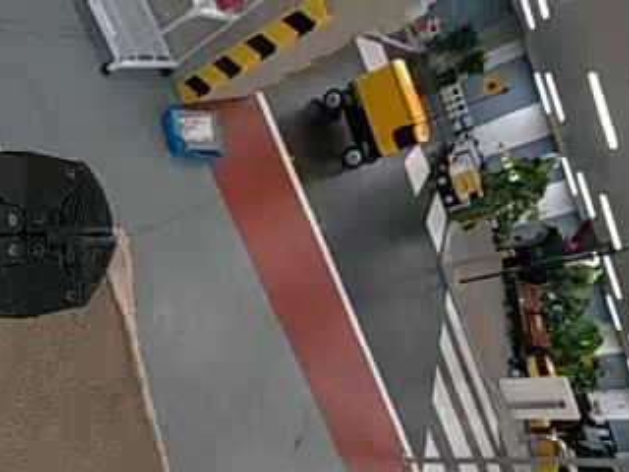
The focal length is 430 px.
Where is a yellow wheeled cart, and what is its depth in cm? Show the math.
Position in the image: (378, 103)
Edge pixels: (360, 76), (390, 154)
Size in the image = sqrt((390 - 360)^2 + (154 - 76)^2) = 84 px
Actual size: about 72.0 cm
Depth = focal length * actual size / size in the image = 430 * 72.0 / 84 = 368.6 cm
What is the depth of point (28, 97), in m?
1.40
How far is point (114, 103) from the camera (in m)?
1.71
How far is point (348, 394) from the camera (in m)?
2.68
